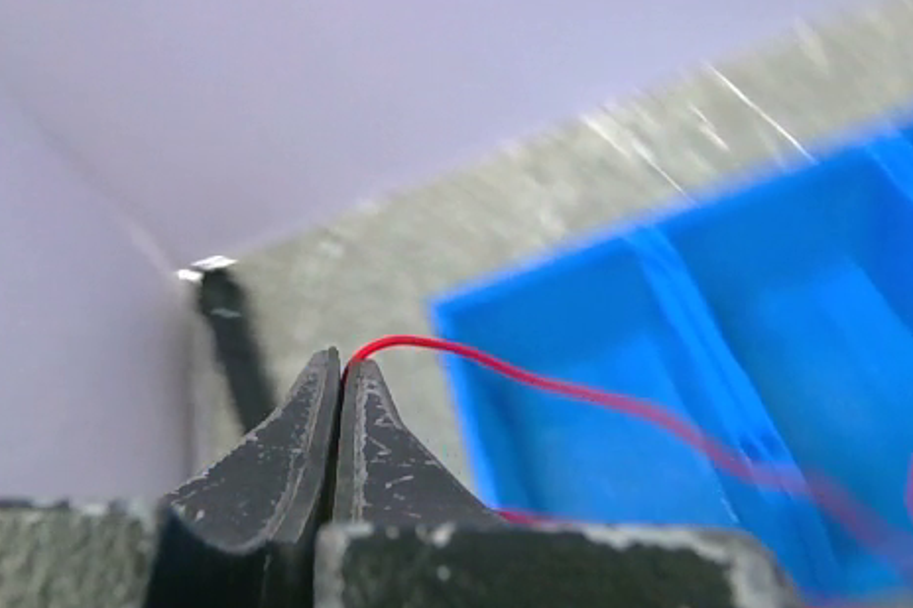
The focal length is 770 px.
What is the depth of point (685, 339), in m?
0.449
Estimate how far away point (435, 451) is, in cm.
59.7
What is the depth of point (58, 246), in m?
0.657
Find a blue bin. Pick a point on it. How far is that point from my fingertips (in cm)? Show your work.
Where the fingertips would meet: at (350, 368), depth ≈ 14.9 cm
Blue bin: at (819, 315), depth ≈ 53.7 cm
Forward = object depth − fingertip depth = 53.7 − 14.9 = 38.8 cm
Right of the fingertips ≈ 31.4 cm
Down from the fingertips ≈ 1.0 cm
Distance = √(forward² + right² + down²) = √(38.8² + 31.4² + 1.0²) = 49.9 cm
